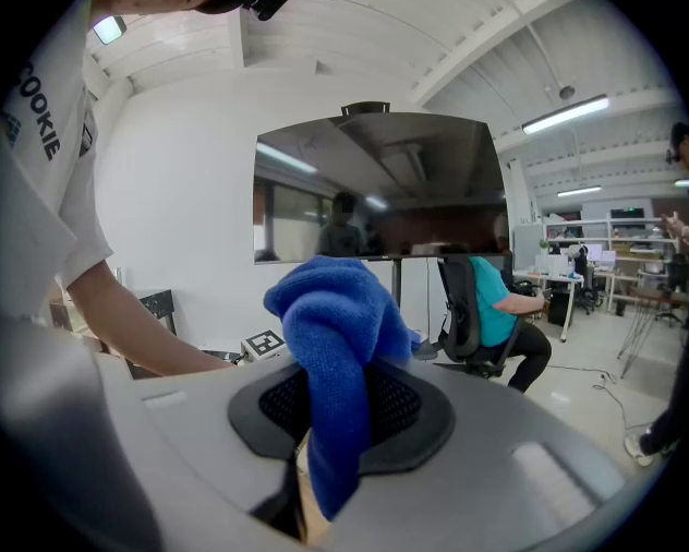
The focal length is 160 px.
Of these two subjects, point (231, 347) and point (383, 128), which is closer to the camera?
point (383, 128)

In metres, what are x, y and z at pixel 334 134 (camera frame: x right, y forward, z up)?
(-0.050, 0.622, 0.661)

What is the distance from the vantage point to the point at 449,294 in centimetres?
100.3

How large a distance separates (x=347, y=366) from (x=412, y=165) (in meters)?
0.799

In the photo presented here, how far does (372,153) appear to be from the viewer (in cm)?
61.4

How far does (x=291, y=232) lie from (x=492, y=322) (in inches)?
45.81

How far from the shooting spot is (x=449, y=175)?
58.1cm

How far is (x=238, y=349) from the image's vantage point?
2.693ft

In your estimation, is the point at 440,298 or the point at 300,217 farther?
the point at 440,298

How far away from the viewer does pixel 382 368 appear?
3.01 inches

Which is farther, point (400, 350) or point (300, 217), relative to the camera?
point (300, 217)

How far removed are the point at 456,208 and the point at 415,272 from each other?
0.817 m

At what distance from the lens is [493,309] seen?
2.319 ft

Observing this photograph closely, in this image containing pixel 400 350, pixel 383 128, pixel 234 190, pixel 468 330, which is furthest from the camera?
pixel 234 190

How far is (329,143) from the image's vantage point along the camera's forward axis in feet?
2.068

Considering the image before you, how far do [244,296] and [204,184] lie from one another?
0.903m

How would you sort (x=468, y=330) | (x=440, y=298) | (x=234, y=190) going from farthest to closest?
1. (x=440, y=298)
2. (x=234, y=190)
3. (x=468, y=330)

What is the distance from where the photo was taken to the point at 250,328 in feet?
3.426

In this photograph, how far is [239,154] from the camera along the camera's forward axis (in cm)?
94.3

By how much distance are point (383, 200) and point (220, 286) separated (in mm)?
1165

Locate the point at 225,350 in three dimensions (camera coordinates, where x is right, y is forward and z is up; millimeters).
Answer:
(-689, 787, -437)

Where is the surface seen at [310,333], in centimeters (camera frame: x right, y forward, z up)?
(-1.6, 7.2, -2.6)

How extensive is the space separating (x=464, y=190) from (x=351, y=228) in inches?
21.42
